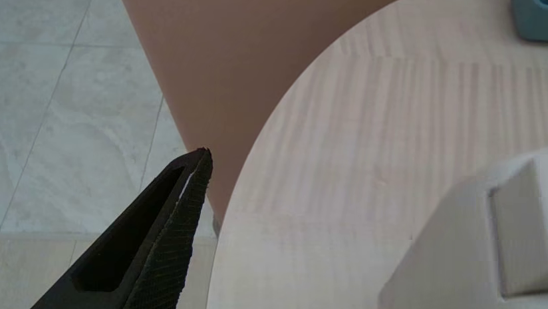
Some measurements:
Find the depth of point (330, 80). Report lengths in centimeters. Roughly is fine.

31

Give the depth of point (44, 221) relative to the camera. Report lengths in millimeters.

1114

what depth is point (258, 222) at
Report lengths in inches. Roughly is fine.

10

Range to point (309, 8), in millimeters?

459

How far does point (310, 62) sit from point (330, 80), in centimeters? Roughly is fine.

22

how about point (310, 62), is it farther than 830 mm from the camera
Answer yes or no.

No

